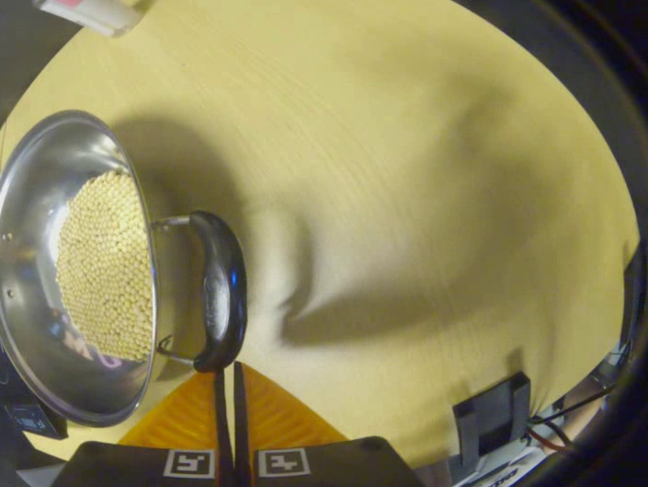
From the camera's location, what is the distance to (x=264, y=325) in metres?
0.187

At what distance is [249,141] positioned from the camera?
192 millimetres

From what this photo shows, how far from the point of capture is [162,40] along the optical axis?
0.213m

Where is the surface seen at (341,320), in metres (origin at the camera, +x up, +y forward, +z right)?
(-0.053, 0.178, 0.013)

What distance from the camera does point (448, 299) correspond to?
0.167m

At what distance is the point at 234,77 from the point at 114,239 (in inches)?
7.34

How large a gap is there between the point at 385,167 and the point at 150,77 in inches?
9.51

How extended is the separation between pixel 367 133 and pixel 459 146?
0.062 meters

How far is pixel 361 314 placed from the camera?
0.578ft

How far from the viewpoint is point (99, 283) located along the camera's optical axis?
0.205 metres

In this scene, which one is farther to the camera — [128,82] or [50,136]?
[128,82]

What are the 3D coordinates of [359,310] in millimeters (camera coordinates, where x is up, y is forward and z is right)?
(-45, 176, 24)

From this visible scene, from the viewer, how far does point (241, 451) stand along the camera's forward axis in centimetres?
6.7

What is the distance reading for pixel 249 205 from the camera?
19.1 centimetres

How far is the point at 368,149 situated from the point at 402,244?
0.222ft

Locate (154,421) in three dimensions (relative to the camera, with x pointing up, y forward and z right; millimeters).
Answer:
(-71, 72, -51)

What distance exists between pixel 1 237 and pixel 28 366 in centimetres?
15.8

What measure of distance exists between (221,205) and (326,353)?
0.134 meters

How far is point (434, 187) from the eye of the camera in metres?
0.170

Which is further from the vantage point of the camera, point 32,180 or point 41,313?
point 41,313

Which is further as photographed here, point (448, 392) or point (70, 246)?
point (70, 246)
